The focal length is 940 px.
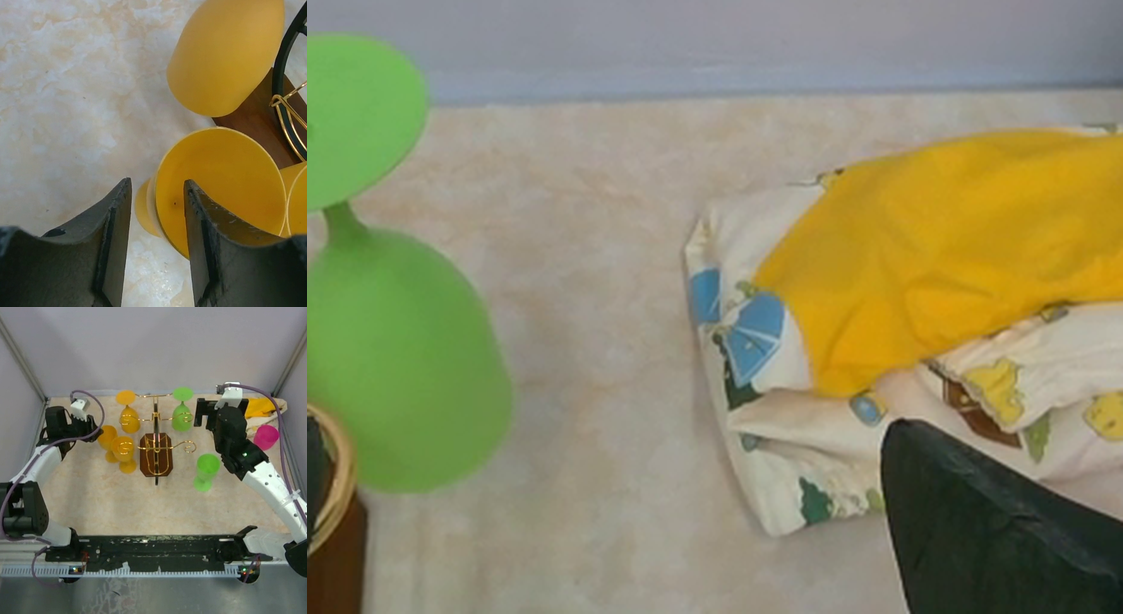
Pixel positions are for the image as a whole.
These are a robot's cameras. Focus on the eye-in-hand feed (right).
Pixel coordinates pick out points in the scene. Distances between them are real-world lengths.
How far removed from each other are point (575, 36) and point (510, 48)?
44 mm

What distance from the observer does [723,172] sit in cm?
59.2

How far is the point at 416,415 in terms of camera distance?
1.096 ft

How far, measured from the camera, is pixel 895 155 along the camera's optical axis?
565 millimetres

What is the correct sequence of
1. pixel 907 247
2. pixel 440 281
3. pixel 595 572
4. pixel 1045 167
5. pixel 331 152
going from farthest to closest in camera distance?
1. pixel 1045 167
2. pixel 907 247
3. pixel 595 572
4. pixel 440 281
5. pixel 331 152

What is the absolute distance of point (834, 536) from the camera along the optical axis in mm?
475

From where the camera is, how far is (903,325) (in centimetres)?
46.4

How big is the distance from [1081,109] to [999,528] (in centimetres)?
59.7

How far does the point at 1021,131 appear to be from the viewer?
572mm

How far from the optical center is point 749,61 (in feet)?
2.085

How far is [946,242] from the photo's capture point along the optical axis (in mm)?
512

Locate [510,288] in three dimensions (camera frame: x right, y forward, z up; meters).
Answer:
(-0.119, 0.537, 0.011)

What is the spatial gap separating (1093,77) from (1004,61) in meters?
0.067

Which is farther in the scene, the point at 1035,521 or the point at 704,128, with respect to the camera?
the point at 704,128

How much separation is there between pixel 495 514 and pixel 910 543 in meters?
0.361

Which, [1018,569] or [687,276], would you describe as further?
[687,276]

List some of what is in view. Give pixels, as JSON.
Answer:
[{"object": "hanging green glass", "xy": [391, 337]}]

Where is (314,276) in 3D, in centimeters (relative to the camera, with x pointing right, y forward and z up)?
(-14.0, 31.7, 1.1)
